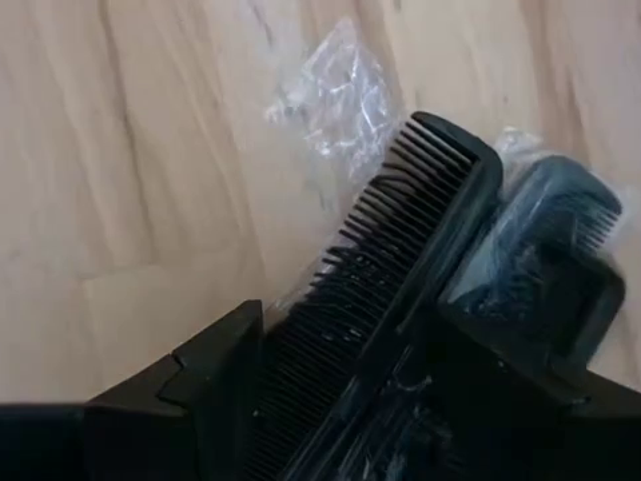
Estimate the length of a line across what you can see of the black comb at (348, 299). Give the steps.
Real span ≈ 2.8 cm
Endpoints: (315, 278), (406, 337)
Span in the image = √((406 - 315)² + (337 - 278)²) = 108 px
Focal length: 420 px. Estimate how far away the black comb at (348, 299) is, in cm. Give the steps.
Depth = focal length × real span / span in the image = 420 × 2.8 / 108 = 10.9 cm
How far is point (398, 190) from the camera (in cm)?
11.5
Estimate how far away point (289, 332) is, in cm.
11.3
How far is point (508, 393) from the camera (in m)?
0.067
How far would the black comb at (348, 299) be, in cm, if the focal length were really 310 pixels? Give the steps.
Depth = focal length × real span / span in the image = 310 × 2.8 / 108 = 8.0 cm
